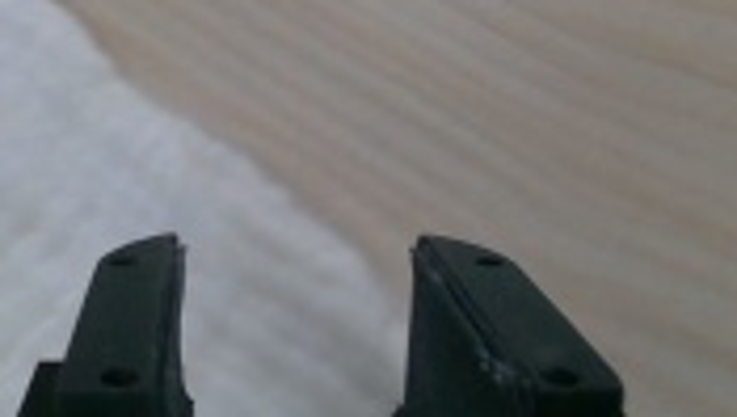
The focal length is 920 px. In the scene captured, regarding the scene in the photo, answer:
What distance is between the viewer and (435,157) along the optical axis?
0.16m

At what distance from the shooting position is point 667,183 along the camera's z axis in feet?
0.51

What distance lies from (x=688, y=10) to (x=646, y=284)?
0.06m

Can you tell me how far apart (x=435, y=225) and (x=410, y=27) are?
0.142ft

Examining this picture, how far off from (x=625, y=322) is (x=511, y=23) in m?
0.06

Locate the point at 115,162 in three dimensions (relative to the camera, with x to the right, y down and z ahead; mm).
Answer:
(-44, -8, 157)

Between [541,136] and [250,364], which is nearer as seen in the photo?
[250,364]

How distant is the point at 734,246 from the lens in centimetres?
14.8

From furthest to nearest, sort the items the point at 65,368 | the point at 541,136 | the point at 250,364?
the point at 541,136
the point at 250,364
the point at 65,368

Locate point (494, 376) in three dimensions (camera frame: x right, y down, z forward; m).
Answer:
(0.010, 0.014, 0.078)

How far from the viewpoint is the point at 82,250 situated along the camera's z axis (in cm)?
14.6

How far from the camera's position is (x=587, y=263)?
0.15 meters

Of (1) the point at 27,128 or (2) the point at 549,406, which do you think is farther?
(1) the point at 27,128

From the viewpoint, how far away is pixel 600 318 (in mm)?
141

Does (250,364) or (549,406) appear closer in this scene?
(549,406)

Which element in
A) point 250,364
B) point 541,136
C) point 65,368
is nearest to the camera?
point 65,368

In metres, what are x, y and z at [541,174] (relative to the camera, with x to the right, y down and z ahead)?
(0.027, -0.005, 0.155)

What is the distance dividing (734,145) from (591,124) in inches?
0.86

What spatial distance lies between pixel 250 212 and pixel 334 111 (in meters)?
0.03

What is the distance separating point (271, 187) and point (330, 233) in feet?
0.04

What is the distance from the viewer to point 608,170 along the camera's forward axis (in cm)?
15.6

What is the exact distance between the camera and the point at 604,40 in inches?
6.74

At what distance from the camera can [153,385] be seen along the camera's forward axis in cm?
7.2
